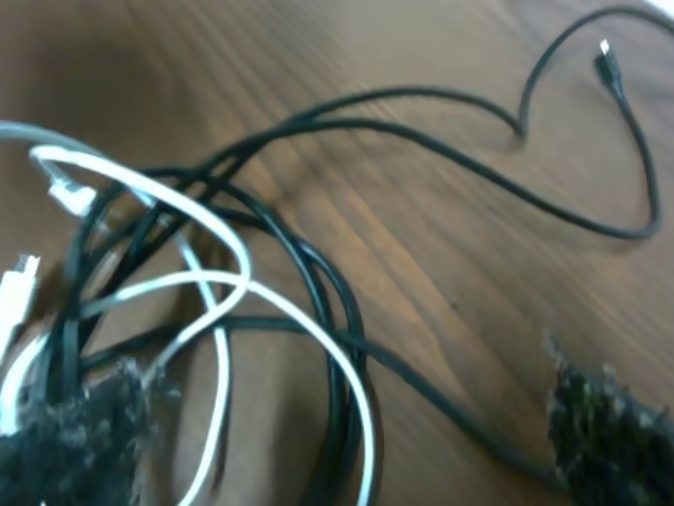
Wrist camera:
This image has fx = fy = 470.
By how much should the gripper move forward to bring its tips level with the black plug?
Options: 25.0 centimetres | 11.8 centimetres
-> 25.0 centimetres
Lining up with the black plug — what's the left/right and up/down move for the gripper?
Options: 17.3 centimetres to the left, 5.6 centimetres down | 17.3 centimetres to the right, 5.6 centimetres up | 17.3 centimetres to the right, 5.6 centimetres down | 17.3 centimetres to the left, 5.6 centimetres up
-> 17.3 centimetres to the right, 5.6 centimetres up
